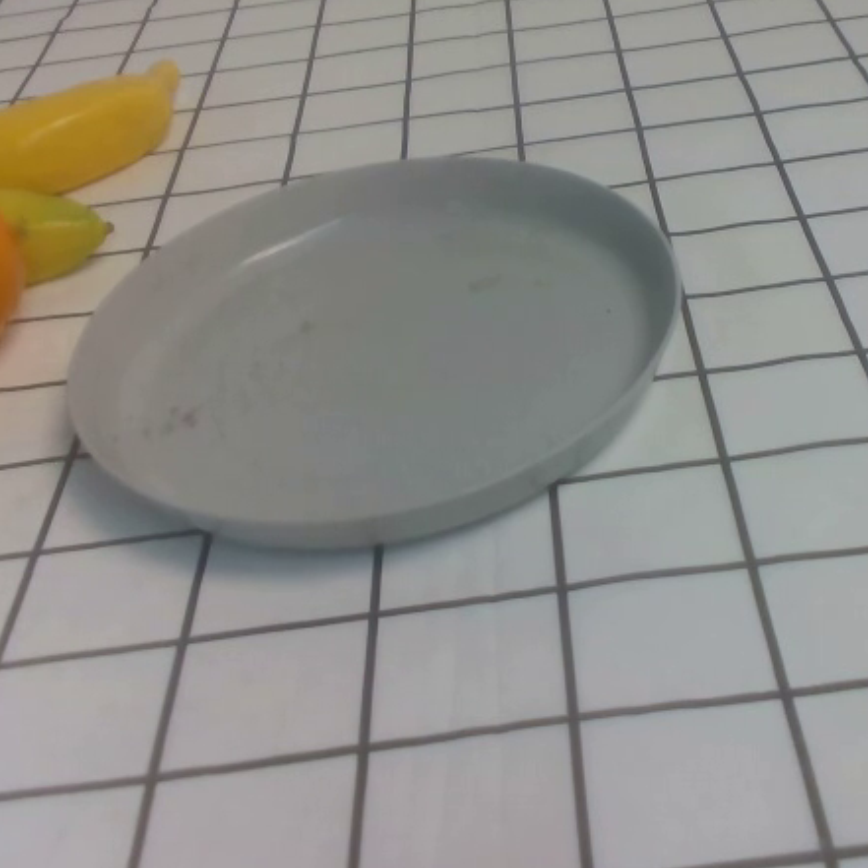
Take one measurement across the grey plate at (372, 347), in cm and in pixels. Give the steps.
Actual size: about 18.7 cm
Edge pixels: (74, 422), (679, 288)
Size in the image = sqrt((679 - 74)^2 + (422 - 288)^2) = 620 px
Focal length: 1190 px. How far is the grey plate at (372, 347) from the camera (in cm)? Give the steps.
Depth = focal length * actual size / size in the image = 1190 * 18.7 / 620 = 35.9 cm
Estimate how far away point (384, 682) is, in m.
0.290
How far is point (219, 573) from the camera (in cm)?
32.4
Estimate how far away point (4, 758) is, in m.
0.285
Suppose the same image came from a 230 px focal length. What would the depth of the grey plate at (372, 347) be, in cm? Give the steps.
Depth = focal length * actual size / size in the image = 230 * 18.7 / 620 = 6.9 cm
